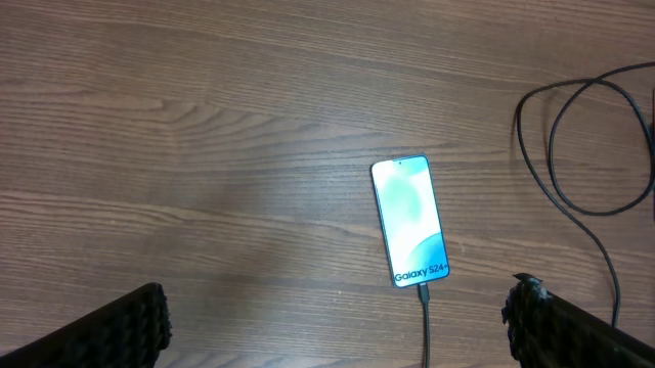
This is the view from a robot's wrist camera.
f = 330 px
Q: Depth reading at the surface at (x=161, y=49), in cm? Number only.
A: 39.0
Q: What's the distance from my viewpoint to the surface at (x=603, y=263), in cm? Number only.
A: 46.4
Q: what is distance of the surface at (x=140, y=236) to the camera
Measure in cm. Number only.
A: 37.4
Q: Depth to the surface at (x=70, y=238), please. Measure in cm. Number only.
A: 36.2
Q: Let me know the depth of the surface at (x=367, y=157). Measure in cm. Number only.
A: 42.0
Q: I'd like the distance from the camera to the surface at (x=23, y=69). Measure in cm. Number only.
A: 36.5
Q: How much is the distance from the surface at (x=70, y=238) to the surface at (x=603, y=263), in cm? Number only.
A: 68.1
